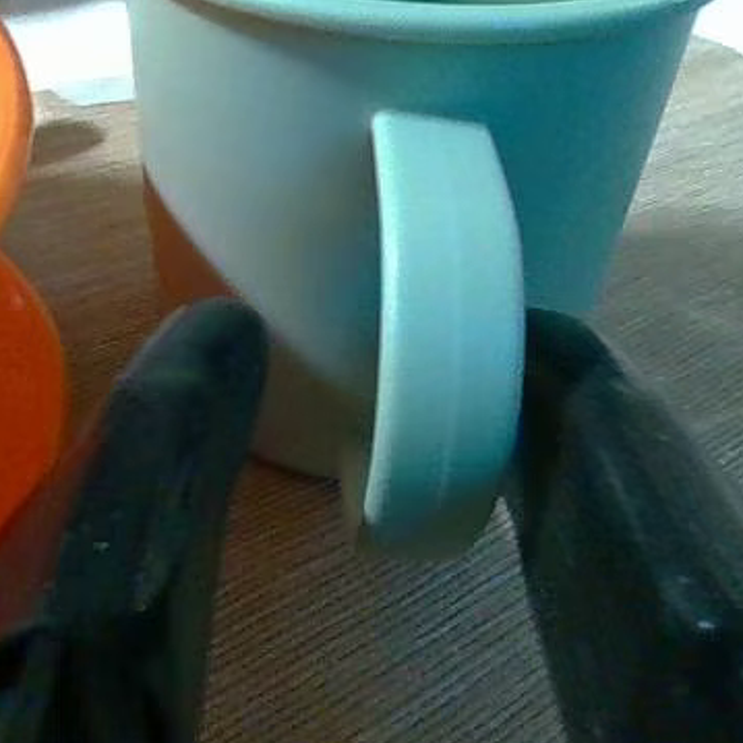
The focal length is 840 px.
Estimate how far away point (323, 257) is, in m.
0.102
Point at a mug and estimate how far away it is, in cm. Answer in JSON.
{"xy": [408, 44], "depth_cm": 8.5}
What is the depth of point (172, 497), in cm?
6.5
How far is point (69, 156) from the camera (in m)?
0.208
